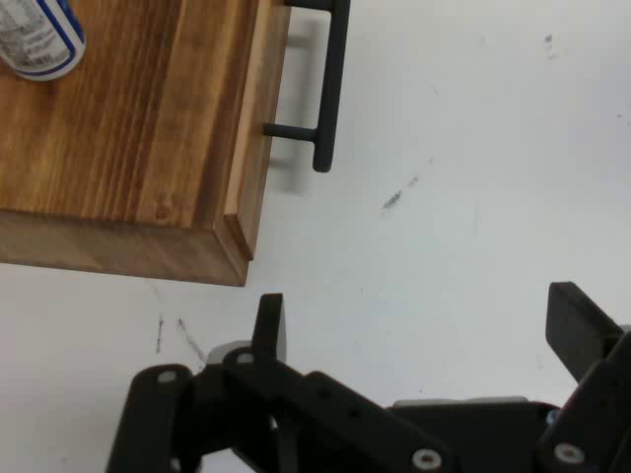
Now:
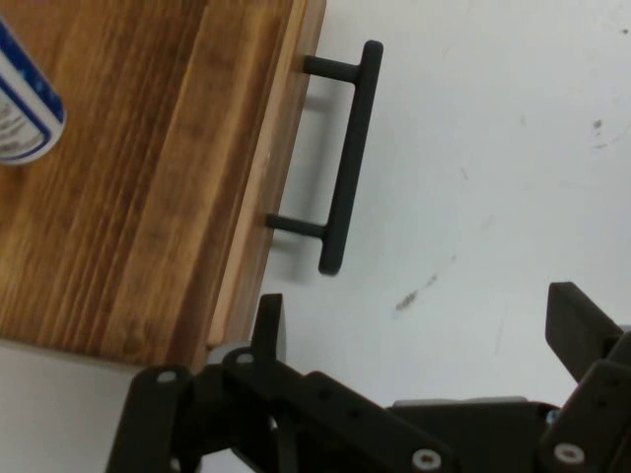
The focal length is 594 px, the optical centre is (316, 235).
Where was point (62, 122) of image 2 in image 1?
[83, 43]
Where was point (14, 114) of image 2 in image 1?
[47, 27]
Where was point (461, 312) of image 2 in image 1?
[441, 204]
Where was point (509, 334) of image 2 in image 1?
[484, 218]
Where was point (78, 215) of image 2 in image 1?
[104, 116]
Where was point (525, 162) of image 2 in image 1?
[486, 74]
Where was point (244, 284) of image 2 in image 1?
[249, 173]
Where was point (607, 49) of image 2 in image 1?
out of view
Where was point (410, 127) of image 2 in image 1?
[382, 54]
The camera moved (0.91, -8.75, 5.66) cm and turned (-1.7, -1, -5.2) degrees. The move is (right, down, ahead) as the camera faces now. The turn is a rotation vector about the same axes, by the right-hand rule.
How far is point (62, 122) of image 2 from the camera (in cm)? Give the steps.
Same point in image 1: (83, 43)
Lens distortion: small
With the camera's turn undone = (83, 43) rotated by (1.7, 1, 5.2) degrees = (112, 5)
Parallax in y = 5 - 122 = -117 px
Pixels from centre = 5 - 235 = -230 px
Depth = (focal length * move down - pixels from centre * move ahead) / parallax = (594 * (-8.75) - (-230) * 5.66) / (-117) = (-5197.5 - (-1301.8)) / (-117) = -3895.7 / (-117) = 33.3 cm
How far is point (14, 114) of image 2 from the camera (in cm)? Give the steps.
Same point in image 1: (47, 27)
Lens distortion: small
With the camera's turn undone = (47, 27) rotated by (1.7, 1, 5.2) degrees = (77, -15)
Parallax in y = -15 - 114 = -129 px
Pixels from centre = -15 - 235 = -250 px
Depth = (focal length * move down - pixels from centre * move ahead) / parallax = (594 * (-8.75) - (-250) * 5.66) / (-129) = (-5197.5 - (-1415)) / (-129) = -3782.5 / (-129) = 29.3 cm
